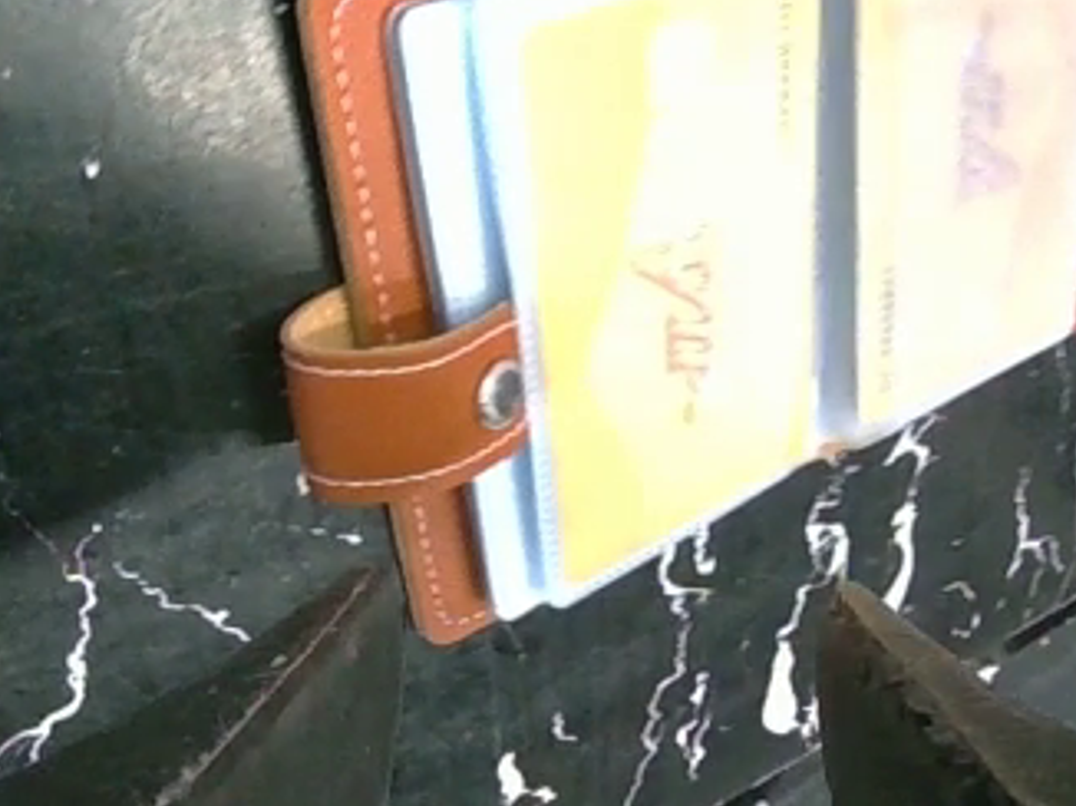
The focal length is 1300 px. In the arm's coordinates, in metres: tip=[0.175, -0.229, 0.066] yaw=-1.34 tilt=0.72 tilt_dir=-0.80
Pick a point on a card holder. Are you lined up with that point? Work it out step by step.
Card holder: pixel (404, 381)
Spot straight below the gripper: (464, 486)
Error right in the image: about -0.006 m
Error up in the image: about 0.017 m
Image right, in the arm's axes = (cos(yaw), sin(yaw)) = (cos(-1.34), sin(-1.34)) = (0.229, -0.973)
Image up, in the arm's axes = (-sin(yaw), cos(yaw)) = (0.973, 0.229)
Move = error right * image right + error up * image up = -0.006 * (0.229, -0.973) + 0.017 * (0.973, 0.229) = (0.015, 0.010) m
New position = tip + move = (0.175, -0.229) + (0.015, 0.010) = (0.190, -0.219) m
Length of the move = sqrt(0.015^2 + 0.010^2) = 0.018 m
Lined up (within 0.02 m)? 0.018 < 0.02, so yes
